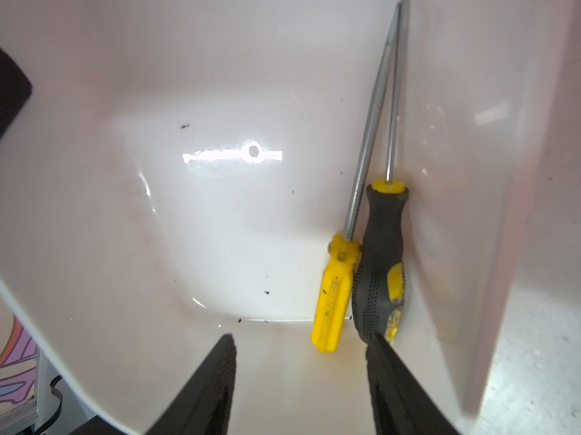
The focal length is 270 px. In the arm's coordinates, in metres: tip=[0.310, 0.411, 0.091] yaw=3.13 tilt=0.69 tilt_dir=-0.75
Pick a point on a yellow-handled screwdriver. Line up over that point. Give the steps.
Yellow-handled screwdriver: pixel (333, 288)
Spot straight below the gripper: (355, 304)
Offset right in the picture ≈ -0.010 m
Offset up in the picture ≈ 0.007 m
Picture right, in the arm's axes = (cos(yaw), sin(yaw)) = (cos(3.13), sin(3.13)) = (-1.000, 0.012)
Picture up, in the arm's axes = (-sin(yaw), cos(yaw)) = (-0.012, -1.000)
Move = offset right × picture right + offset up × picture up = -0.010 × (-1.000, 0.012) + 0.007 × (-0.012, -1.000) = (0.010, -0.007) m
Target = tip + move = (0.310, 0.411) + (0.010, -0.007) = (0.320, 0.404) m
Length of the move = √(0.010² + (-0.007)²) = 0.012 m
Lined up before the move (within 0.02 m)? 0.012 < 0.02, so yes
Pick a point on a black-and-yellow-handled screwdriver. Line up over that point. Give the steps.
Black-and-yellow-handled screwdriver: pixel (381, 246)
Spot straight below the gripper: (355, 304)
Offset right in the picture ≈ 0.013 m
Offset up in the picture ≈ 0.028 m
Picture right, in the arm's axes = (cos(yaw), sin(yaw)) = (cos(3.13), sin(3.13)) = (-1.000, 0.012)
Picture up, in the arm's axes = (-sin(yaw), cos(yaw)) = (-0.012, -1.000)
Move = offset right × picture right + offset up × picture up = 0.013 × (-1.000, 0.012) + 0.028 × (-0.012, -1.000) = (-0.013, -0.028) m
Target = tip + move = (0.310, 0.411) + (-0.013, -0.028) = (0.297, 0.383) m
Length of the move = √((-0.013)² + (-0.028)²) = 0.031 m
Lined up before the move (within 0.02 m)? 0.031 ≥ 0.02, so no
